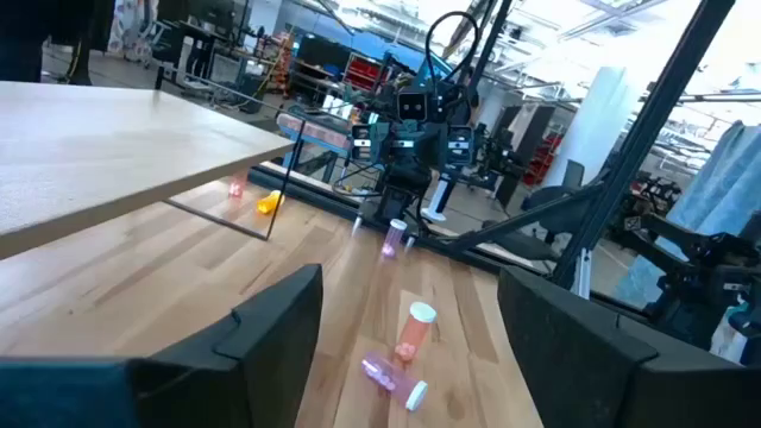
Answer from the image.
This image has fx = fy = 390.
The distance separating the small pink bottle at x=408, y=390 from the fingertips is 0.30 m.
